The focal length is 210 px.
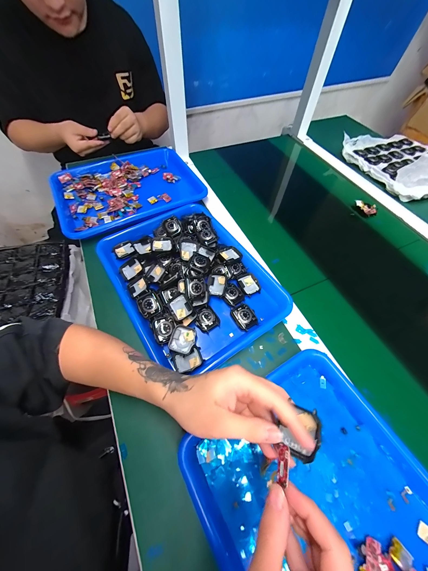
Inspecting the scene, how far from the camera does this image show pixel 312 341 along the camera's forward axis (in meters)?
0.360

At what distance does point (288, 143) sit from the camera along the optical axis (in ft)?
2.473

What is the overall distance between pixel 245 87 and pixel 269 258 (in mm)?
888

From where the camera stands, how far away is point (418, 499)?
25.3 cm

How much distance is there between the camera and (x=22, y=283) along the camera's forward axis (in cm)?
49.4

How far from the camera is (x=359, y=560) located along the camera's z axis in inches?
8.95

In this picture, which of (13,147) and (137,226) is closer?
(137,226)

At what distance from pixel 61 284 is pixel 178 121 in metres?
0.515

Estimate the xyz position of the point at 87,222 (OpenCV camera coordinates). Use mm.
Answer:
(-279, -139, 464)

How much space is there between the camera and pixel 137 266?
0.406 metres

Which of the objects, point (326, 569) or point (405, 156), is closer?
point (326, 569)

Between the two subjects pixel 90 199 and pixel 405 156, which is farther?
pixel 405 156

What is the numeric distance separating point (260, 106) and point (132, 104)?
0.754 meters

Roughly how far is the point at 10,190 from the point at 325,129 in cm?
143.4

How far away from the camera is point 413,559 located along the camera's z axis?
0.228 metres

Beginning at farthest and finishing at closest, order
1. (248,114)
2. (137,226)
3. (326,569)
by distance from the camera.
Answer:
(248,114)
(137,226)
(326,569)

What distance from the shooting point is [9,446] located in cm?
24.0

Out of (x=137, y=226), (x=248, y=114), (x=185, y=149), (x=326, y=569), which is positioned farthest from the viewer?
(x=248, y=114)

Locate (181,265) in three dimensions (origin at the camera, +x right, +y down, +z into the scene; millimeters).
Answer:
(-61, -37, 398)

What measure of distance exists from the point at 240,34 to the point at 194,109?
1.045 feet

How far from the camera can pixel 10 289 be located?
0.481 metres

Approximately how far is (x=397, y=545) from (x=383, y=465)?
0.069 meters

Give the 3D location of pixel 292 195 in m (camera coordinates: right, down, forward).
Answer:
(0.383, -0.441, 1.037)
